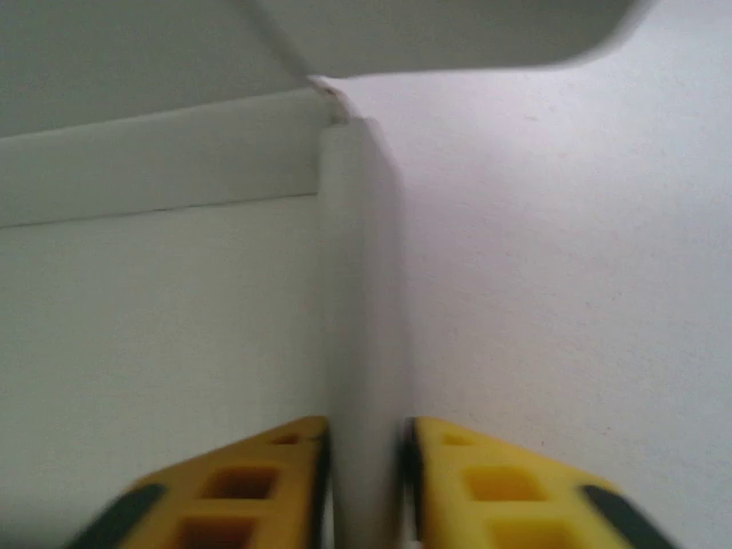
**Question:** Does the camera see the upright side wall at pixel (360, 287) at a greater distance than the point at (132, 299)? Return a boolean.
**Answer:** false

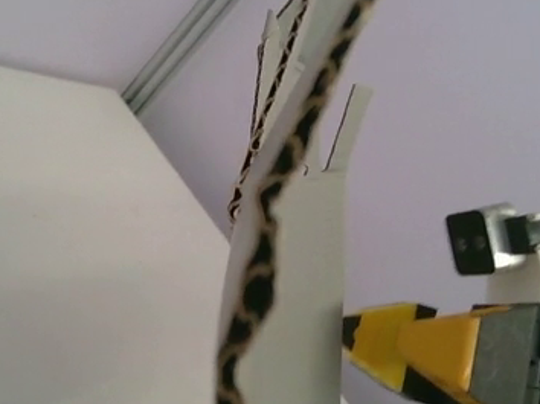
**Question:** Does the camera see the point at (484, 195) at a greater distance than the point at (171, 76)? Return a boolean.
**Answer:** false

